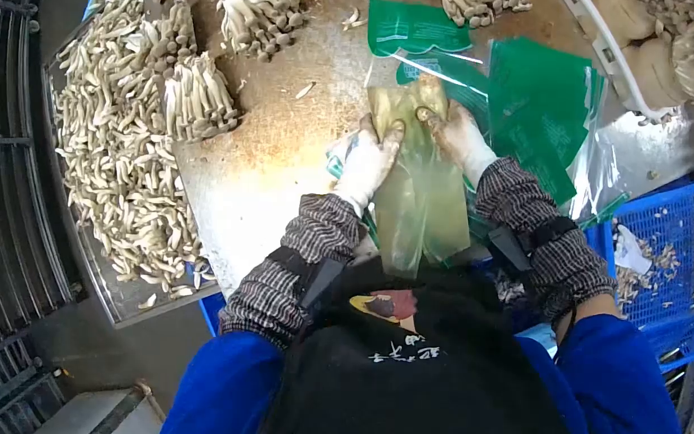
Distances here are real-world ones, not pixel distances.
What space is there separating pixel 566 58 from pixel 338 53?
455mm

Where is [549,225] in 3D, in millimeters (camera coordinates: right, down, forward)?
(249, 10, 374)

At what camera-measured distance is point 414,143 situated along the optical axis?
51.7cm

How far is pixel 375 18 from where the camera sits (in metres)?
0.56

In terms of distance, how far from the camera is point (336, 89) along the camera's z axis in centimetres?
59.3

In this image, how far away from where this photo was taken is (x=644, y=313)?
2.554 feet

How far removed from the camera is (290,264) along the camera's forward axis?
420mm

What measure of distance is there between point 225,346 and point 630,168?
0.78 m

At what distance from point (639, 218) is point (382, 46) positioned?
0.88 metres

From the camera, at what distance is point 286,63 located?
0.59 metres

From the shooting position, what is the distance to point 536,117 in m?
0.56

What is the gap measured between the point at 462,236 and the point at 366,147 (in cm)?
22.6

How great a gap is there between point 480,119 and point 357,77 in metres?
0.24

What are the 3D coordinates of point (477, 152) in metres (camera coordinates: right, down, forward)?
(0.179, -0.090, 0.446)

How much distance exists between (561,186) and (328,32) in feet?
1.74

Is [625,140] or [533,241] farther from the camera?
[625,140]

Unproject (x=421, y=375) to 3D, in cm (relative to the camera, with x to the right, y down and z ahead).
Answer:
(5.9, 12.6, 25.0)

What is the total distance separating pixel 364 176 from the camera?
1.548ft

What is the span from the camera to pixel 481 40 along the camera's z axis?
1.789 feet
